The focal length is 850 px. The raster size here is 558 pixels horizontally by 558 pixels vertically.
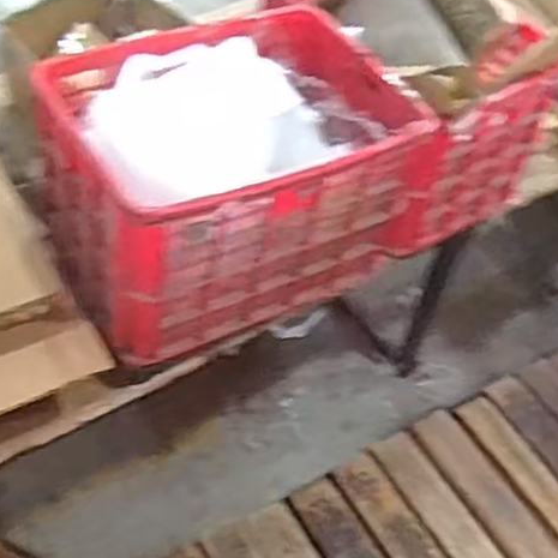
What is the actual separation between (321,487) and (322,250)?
0.481 meters

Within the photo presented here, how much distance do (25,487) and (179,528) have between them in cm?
42.4

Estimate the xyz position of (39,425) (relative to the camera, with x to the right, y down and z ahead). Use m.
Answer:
(-0.442, 0.270, 1.543)

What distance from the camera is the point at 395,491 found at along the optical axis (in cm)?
172.3

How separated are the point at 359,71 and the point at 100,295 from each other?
0.641 m

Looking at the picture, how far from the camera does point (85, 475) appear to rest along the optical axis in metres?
2.270

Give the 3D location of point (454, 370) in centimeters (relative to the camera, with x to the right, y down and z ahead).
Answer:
(55.3, 28.9, 269.8)

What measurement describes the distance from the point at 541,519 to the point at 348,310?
988 millimetres

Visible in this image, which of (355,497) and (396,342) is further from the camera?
(396,342)

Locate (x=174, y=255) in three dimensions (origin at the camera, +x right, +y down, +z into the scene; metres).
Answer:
(-0.180, -0.041, 1.457)

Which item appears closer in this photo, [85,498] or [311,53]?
[311,53]

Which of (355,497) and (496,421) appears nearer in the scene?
(355,497)

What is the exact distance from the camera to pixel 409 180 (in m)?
1.646

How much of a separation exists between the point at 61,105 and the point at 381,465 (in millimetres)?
961

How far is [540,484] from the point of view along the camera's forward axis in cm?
178.0

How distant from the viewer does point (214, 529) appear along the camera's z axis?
1.632 metres

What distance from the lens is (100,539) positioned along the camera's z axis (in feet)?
7.348

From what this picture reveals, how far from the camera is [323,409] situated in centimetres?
251.6

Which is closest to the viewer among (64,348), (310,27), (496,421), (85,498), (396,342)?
(64,348)

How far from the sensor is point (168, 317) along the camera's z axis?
152.7 centimetres

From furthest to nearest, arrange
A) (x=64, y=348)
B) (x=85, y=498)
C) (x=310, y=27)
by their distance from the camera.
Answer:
(x=85, y=498)
(x=310, y=27)
(x=64, y=348)

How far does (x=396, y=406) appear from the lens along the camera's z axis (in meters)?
2.610

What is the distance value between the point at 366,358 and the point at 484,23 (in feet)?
3.567
